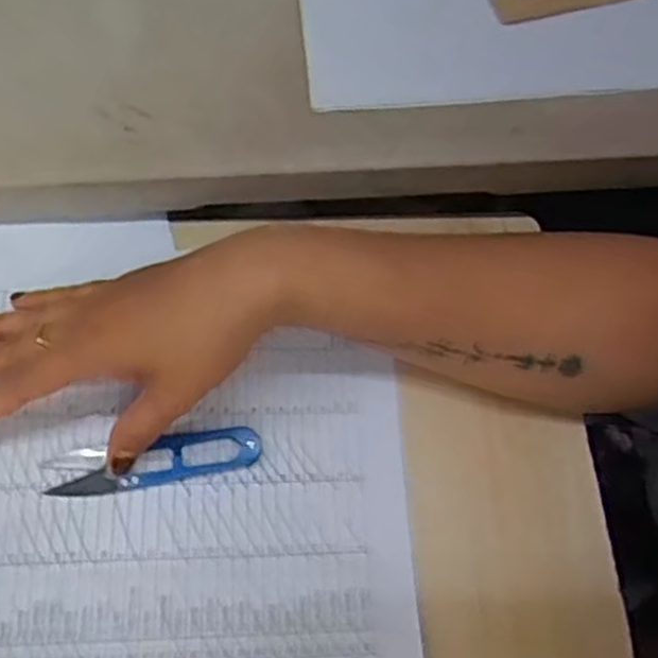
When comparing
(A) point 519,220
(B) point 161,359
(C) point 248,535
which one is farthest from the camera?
(A) point 519,220

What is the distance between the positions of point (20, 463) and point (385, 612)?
0.186 meters

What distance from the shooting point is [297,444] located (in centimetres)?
39.3

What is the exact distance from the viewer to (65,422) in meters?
0.381

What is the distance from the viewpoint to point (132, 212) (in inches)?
16.49

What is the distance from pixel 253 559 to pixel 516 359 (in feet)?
0.509

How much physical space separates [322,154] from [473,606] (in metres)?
0.232

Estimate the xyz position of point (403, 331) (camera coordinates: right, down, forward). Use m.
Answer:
(0.034, 0.001, 0.362)

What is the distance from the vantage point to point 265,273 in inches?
13.06

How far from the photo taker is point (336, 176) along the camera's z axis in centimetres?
40.1

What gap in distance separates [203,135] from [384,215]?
0.112 meters

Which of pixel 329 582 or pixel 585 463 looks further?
pixel 585 463

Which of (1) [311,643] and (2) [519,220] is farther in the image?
(2) [519,220]

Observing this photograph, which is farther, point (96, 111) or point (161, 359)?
point (96, 111)

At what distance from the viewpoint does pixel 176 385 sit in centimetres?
34.1

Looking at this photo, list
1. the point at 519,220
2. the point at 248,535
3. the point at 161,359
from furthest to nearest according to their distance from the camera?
1. the point at 519,220
2. the point at 248,535
3. the point at 161,359

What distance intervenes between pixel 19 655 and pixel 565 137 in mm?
361

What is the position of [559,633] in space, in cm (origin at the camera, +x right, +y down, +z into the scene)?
(10.7, 14.1, 37.4)

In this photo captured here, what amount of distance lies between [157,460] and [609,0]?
361mm

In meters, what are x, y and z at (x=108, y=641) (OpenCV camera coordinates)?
(-0.098, 0.138, 0.350)

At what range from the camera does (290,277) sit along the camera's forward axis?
333 mm

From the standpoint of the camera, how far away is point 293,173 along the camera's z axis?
0.399m

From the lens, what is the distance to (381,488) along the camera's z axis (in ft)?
1.271
